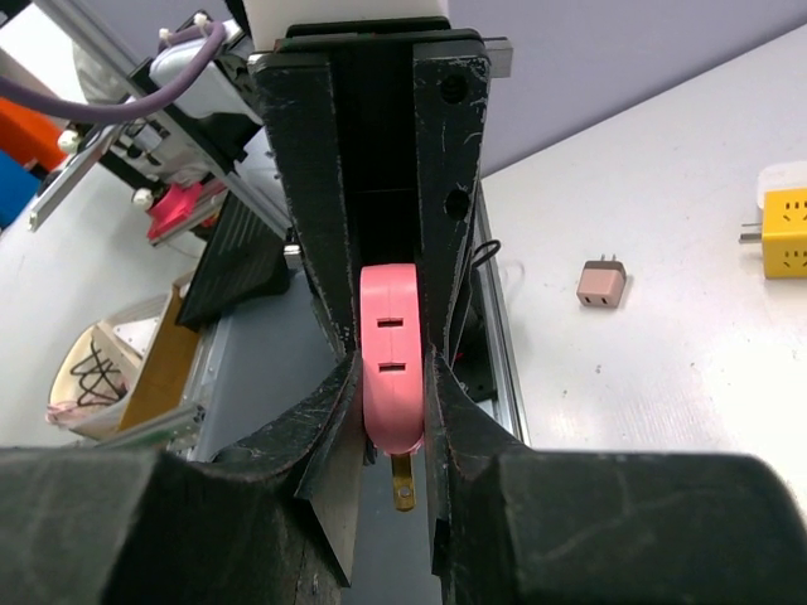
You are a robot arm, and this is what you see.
Operator: If the small brown adapter at <603, 284> slides left in the image, does the sideways gap between it and the yellow adapter at <788, 233> get smaller?
Robot: No.
Operator: In the camera's view, should the gripper head right or left to get from the small brown adapter at <603, 284> to the yellow adapter at <788, 233>?
Robot: Right.
